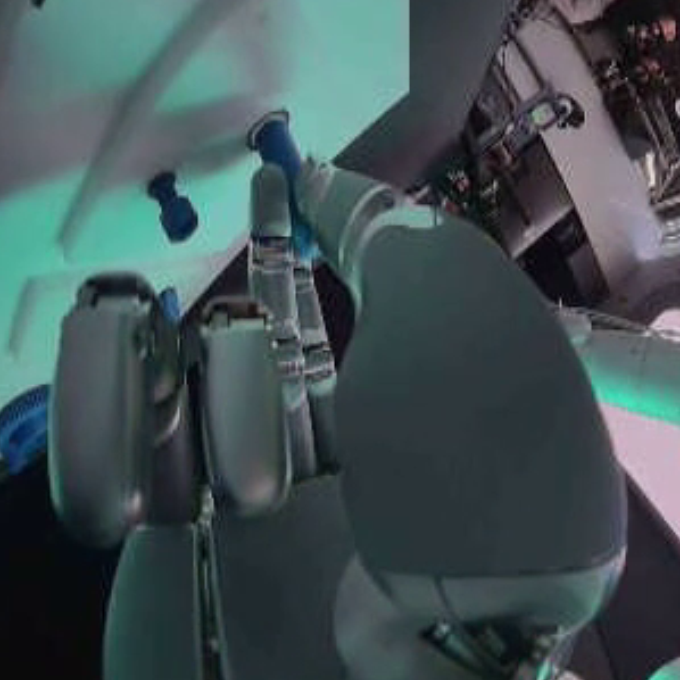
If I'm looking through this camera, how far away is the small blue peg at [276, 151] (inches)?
4.5 inches
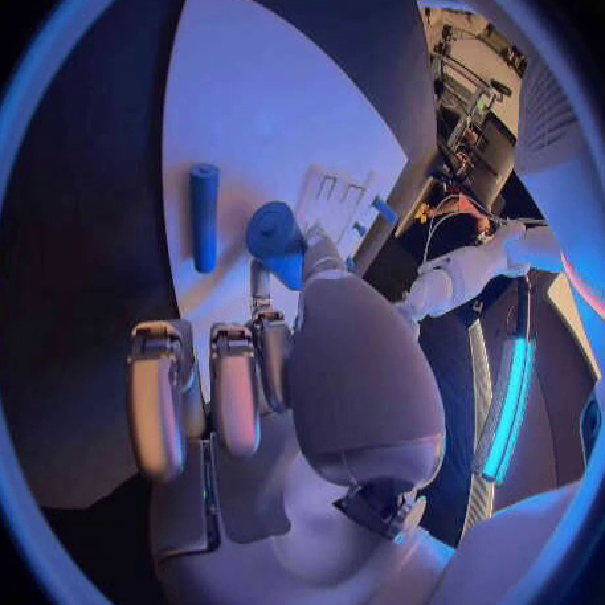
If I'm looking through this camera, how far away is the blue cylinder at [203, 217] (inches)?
2.9 inches
